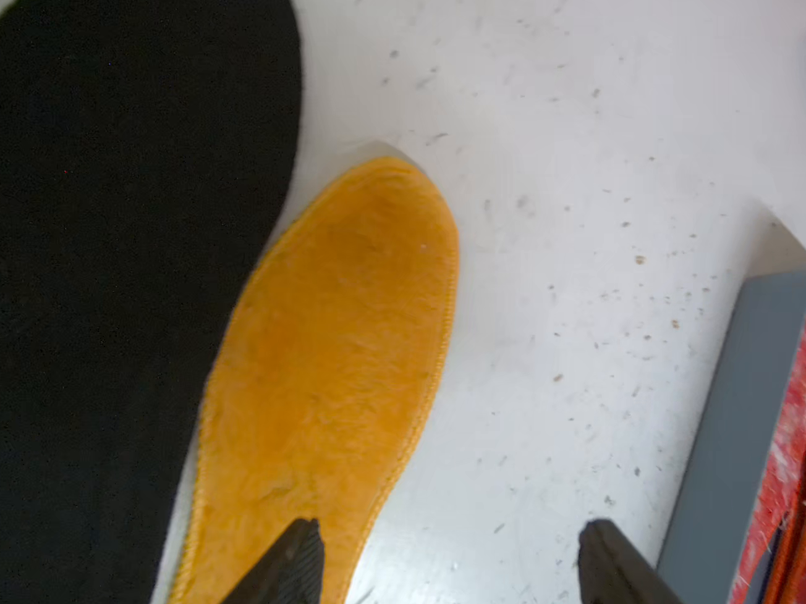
- To tow the black insole near (107, 172) further from the centre of the photo, which side of it should the rope be tied to, right or left? Return JSON.
- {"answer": "left"}
- Would `dist(the black insole near (107, 172)) > dist(the red-speckled insole near (795, 422))` evaluate to true, with dist measured from the camera? Return JSON.
- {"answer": "no"}
- Would the red-speckled insole near (795, 422) need a longer hook than the black insole near (107, 172) to pull it in to the camera? Return JSON.
- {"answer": "yes"}
- If a tool sweeps the red-speckled insole near (795, 422) rightward in the camera image, does the red-speckled insole near (795, 422) get closer to the black insole near (107, 172)? Return JSON.
- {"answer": "no"}
- Looking through the camera, which side of the yellow insole near (334, 349) does the red-speckled insole near (795, 422) not sit on, right or left? Return JSON.
- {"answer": "left"}
